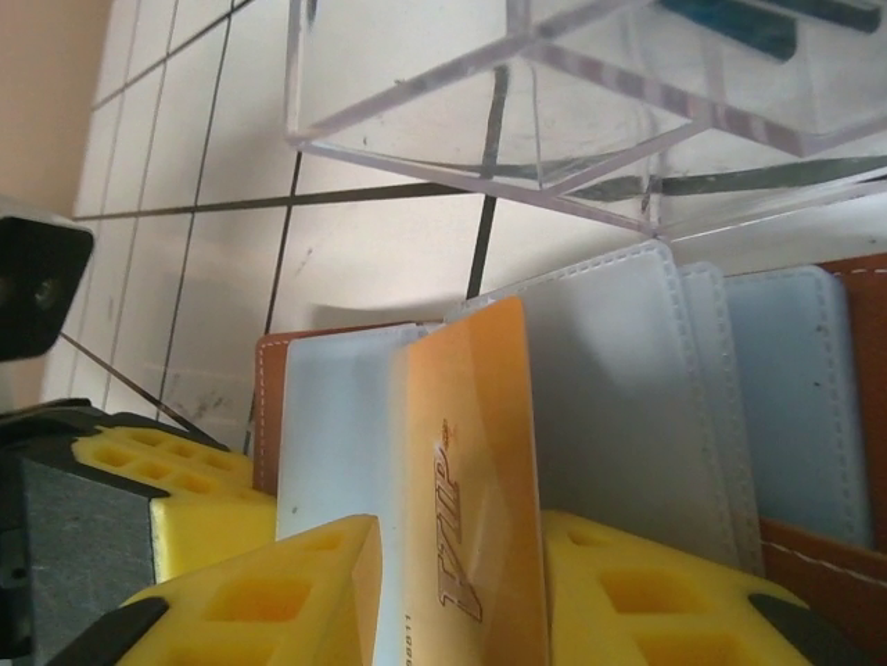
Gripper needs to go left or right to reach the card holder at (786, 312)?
Right.
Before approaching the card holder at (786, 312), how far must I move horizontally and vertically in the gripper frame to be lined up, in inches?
1.9 in right / 1.6 in up.
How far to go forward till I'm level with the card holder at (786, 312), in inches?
0.2 in.
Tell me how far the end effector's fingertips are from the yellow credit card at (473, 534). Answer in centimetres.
0.5 cm.
